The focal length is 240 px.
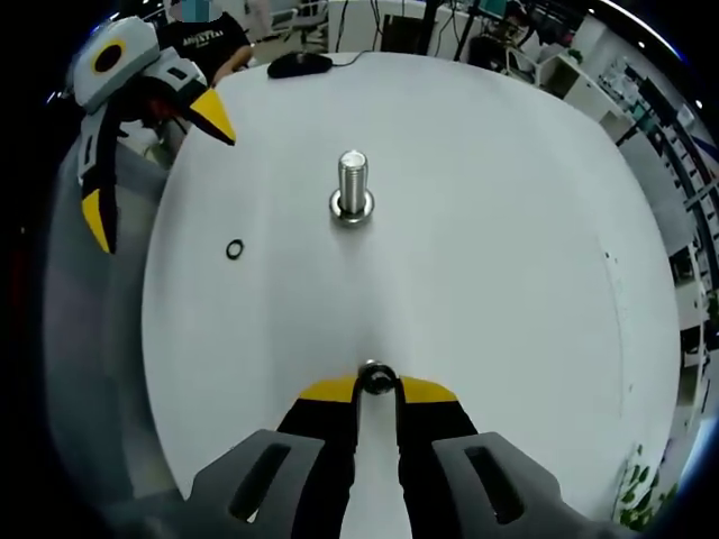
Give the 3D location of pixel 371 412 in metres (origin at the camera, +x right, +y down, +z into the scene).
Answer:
(0.002, 0.099, 0.151)

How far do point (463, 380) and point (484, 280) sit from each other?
85 millimetres

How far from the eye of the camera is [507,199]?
21.6 cm

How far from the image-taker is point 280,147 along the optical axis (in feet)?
0.715

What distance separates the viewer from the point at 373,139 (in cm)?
22.7

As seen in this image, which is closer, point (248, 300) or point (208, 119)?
point (208, 119)

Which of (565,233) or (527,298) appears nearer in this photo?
(527,298)

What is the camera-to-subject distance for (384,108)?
0.247 metres

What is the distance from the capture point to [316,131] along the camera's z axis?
227 millimetres

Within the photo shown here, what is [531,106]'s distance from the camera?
31.0cm

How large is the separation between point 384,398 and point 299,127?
28.4 centimetres

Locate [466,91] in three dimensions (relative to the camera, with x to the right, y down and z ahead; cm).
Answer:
(16.6, -30.9, 28.7)

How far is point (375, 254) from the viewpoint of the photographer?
18.7 cm

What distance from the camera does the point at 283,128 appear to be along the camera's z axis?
22.8 centimetres

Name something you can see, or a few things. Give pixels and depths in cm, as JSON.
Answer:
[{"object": "loose washer", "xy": [235, 249], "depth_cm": 18.1}]

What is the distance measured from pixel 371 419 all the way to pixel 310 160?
0.773 feet

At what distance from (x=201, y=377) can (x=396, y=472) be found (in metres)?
0.172

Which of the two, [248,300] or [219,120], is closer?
[219,120]
